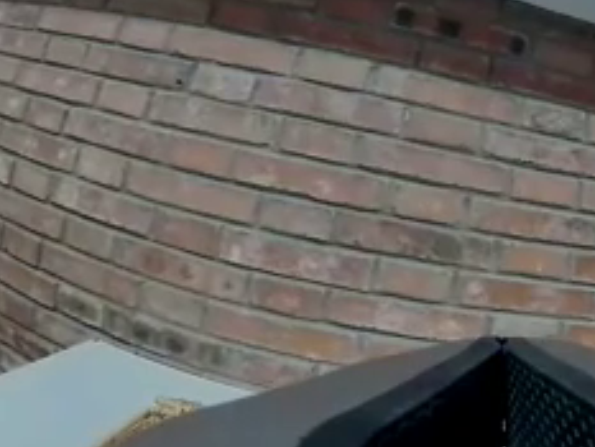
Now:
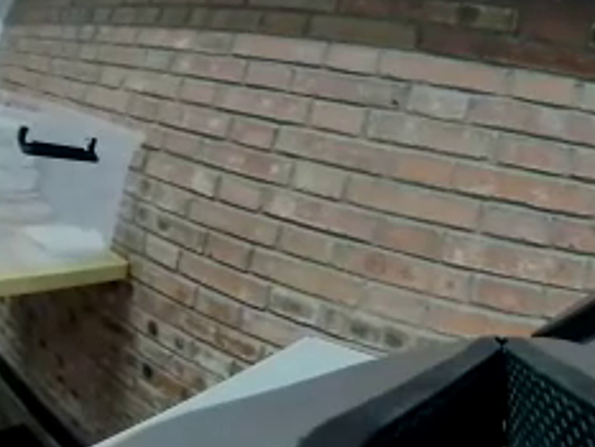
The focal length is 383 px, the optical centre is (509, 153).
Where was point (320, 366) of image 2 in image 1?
[94, 370]
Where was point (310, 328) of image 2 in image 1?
[95, 330]
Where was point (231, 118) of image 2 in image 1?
[28, 99]
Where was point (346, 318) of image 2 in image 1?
[127, 320]
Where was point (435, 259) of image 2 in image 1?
[212, 256]
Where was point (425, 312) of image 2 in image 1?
[204, 315]
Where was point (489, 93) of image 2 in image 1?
[276, 73]
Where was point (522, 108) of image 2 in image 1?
[309, 91]
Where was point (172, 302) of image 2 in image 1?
out of view
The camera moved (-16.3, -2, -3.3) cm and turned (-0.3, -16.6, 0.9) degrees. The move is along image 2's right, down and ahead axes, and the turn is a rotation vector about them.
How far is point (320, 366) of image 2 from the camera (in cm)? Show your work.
Match in image 1: (94, 370)
Lens distortion: too large to triangulate
Estimated depth: about 51.8 cm
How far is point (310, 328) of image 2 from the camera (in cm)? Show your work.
Match in image 1: (95, 330)
Lens distortion: too large to triangulate
Estimated depth: about 62.4 cm
